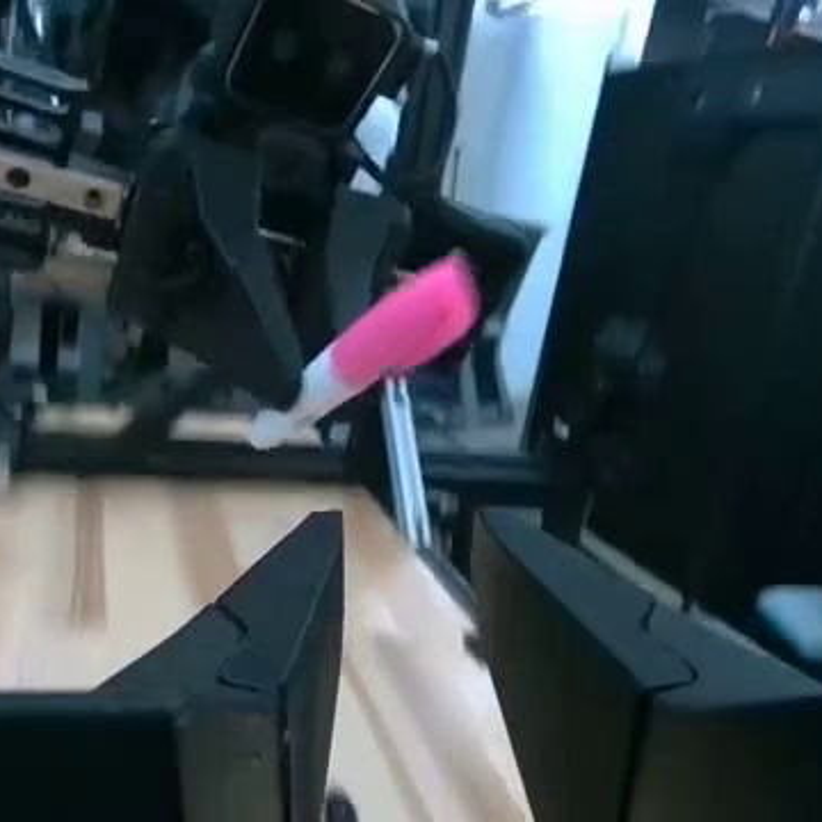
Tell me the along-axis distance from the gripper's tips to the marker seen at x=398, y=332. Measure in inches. 2
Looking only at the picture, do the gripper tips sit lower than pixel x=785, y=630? no
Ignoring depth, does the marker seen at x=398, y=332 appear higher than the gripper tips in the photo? yes
